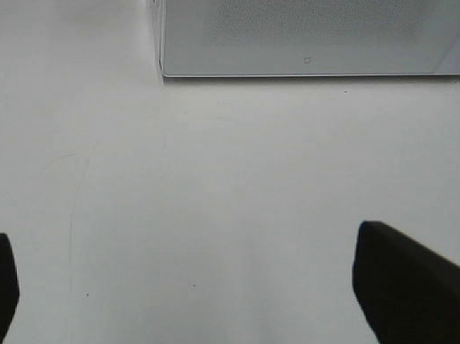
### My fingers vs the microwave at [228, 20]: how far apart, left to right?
Right: 0.052 m

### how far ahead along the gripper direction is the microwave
0.402 m

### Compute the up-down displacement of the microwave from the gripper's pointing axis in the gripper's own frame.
Up: 0.043 m

